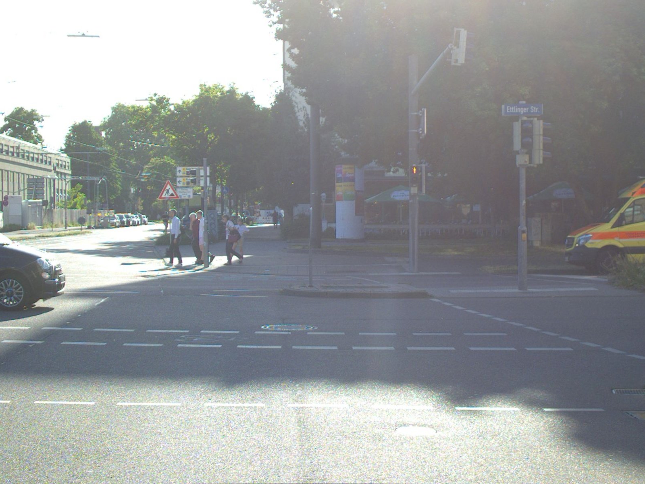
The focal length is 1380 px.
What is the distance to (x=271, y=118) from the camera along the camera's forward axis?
78879mm

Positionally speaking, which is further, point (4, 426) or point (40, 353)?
point (40, 353)

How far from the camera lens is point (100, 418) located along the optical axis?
10654mm

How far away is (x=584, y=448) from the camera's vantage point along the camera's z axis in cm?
971

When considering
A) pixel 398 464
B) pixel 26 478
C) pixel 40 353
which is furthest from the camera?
pixel 40 353

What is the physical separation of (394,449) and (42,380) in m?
4.65

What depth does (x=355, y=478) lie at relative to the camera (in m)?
8.40

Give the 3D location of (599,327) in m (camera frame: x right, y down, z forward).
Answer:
(3.85, 1.18, 19.29)

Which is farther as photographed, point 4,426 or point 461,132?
point 461,132

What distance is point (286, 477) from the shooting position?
838cm

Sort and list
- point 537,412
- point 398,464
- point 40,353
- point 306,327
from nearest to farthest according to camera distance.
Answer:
point 398,464
point 537,412
point 40,353
point 306,327

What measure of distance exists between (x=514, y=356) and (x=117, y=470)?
26.9 ft

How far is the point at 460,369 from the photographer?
569 inches

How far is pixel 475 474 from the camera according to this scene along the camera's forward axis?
8.70 meters

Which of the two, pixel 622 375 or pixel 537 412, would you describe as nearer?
pixel 537 412

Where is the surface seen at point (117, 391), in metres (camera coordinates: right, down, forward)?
(-1.83, 1.33, 12.32)

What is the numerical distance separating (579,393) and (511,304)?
10.0 metres

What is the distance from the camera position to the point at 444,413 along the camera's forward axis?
36.9 ft

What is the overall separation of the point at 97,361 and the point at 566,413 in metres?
5.43

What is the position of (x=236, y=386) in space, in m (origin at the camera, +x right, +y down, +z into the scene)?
(-0.79, 1.33, 12.83)

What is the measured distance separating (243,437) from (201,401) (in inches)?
85.6

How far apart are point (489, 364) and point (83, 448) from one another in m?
6.66

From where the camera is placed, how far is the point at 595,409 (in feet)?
38.2
